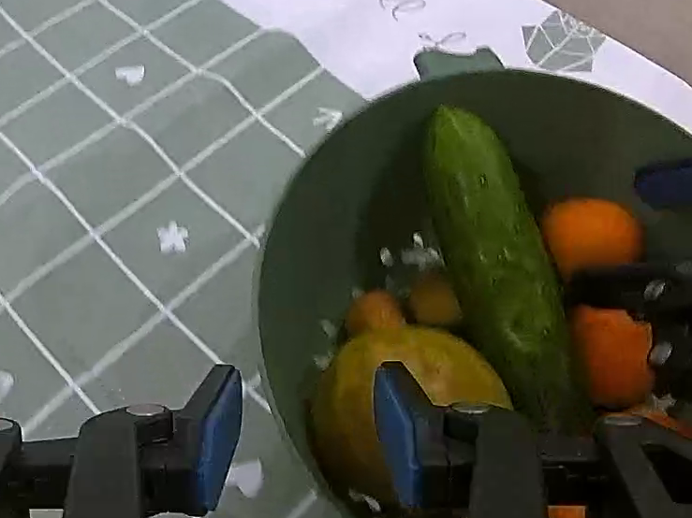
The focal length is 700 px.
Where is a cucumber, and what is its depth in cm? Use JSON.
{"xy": [497, 262], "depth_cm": 23.4}
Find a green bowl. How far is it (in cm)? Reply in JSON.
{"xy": [357, 199], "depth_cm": 25.6}
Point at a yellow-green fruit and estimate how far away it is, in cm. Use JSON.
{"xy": [445, 364], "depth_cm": 20.8}
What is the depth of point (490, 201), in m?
0.238
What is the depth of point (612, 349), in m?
0.236
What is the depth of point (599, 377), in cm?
23.7
